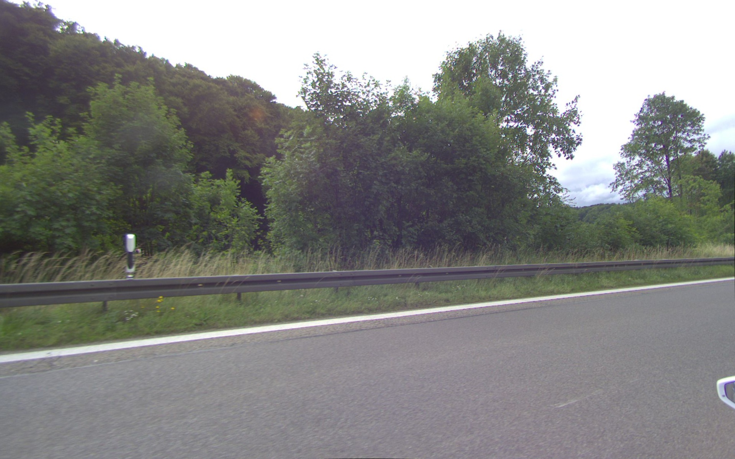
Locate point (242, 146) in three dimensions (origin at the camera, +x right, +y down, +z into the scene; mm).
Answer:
(-19678, -12693, 57794)

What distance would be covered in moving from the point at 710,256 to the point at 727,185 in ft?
291

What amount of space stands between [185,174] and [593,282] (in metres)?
14.0

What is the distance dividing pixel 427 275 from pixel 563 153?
52.6ft

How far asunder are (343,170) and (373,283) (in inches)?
139

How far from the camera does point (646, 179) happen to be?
158ft

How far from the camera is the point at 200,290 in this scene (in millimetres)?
6200

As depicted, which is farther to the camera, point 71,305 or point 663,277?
point 663,277

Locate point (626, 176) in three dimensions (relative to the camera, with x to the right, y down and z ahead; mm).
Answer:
(33289, -6920, 49009)

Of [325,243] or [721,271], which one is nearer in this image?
[325,243]

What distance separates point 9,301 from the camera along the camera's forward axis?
198 inches

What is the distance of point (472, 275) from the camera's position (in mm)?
9179

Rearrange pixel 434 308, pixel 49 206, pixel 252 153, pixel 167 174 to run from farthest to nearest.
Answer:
1. pixel 252 153
2. pixel 167 174
3. pixel 49 206
4. pixel 434 308

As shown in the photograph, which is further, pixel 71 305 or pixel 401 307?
pixel 401 307

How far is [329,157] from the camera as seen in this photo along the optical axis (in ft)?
34.1

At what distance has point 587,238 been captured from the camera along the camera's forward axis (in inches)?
683

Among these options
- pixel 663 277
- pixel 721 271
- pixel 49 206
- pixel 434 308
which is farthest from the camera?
pixel 721 271

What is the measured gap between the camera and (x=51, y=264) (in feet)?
33.6

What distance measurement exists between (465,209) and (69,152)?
1198cm

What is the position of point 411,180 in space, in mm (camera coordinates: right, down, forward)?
(1183, -1439, 10865)

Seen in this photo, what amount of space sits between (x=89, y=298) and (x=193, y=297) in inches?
55.4

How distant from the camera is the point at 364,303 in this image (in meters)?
7.30

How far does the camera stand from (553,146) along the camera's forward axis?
20.9 meters
